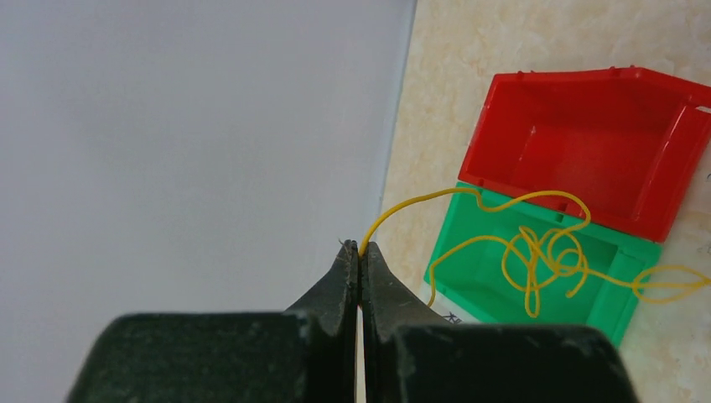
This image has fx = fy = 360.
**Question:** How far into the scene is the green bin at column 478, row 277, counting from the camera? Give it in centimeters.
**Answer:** 44.1 centimeters

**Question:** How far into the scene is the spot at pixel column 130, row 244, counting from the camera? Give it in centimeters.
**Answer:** 47.5 centimeters

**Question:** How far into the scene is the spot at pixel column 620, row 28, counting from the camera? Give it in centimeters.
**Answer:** 36.1 centimeters

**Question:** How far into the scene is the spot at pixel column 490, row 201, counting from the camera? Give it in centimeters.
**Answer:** 36.5 centimeters

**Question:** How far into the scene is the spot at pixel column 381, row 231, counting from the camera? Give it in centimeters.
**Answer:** 63.3 centimeters

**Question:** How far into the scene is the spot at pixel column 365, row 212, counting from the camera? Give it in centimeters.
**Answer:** 66.9 centimeters

